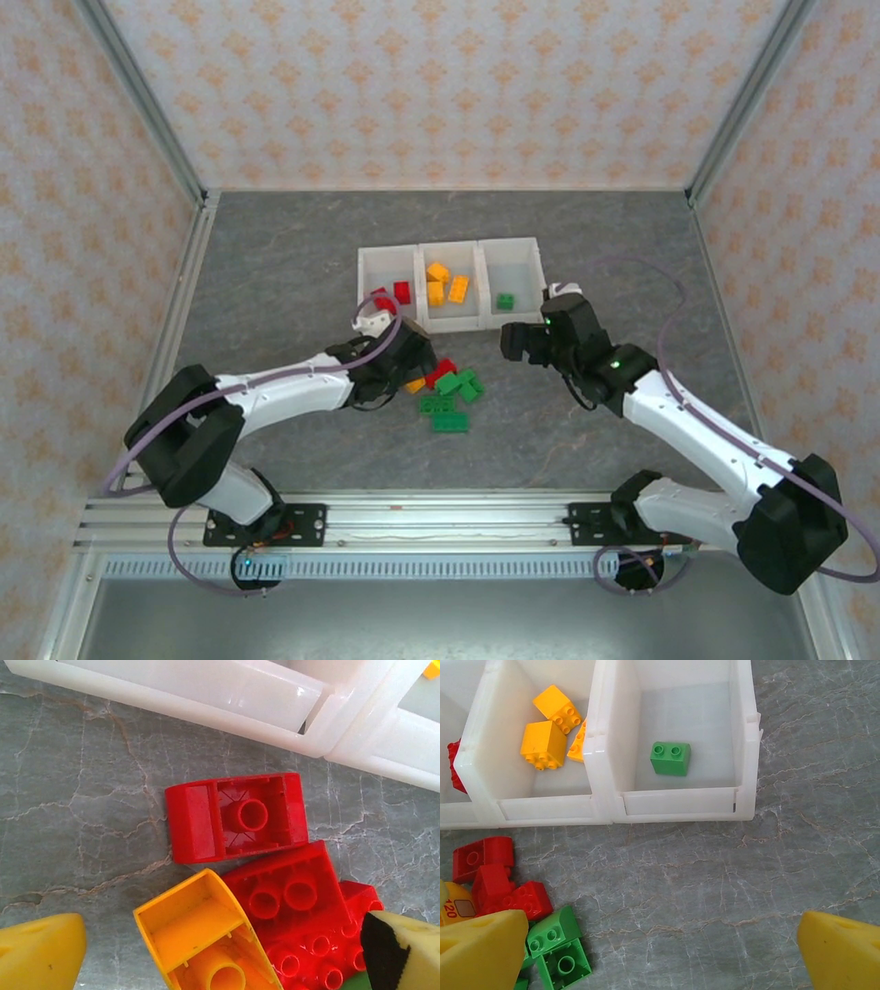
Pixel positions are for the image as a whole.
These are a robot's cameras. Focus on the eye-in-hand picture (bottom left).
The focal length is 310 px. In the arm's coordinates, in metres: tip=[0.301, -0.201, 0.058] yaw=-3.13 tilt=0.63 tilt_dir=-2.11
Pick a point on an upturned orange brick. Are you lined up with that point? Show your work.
Upturned orange brick: at (203, 940)
Where the gripper would land if lowered vertically: (211, 922)
Error right in the picture ≈ -0.003 m
Error up in the picture ≈ -0.005 m
Picture right, in the arm's axes = (cos(yaw), sin(yaw)) = (cos(-3.13), sin(-3.13)) = (-1.000, -0.012)
Picture up, in the arm's axes = (-sin(yaw), cos(yaw)) = (0.012, -1.000)
Move = error right · picture right + error up · picture up = -0.003 · (-1.000, -0.012) + (-0.005) · (0.012, -1.000) = (0.003, 0.005) m
Target = tip + move = (0.301, -0.201) + (0.003, 0.005) = (0.304, -0.196) m
Length of the move = √(0.003² + 0.005²) = 0.006 m
Lined up (within 0.02 m)? 0.006 < 0.02, so yes
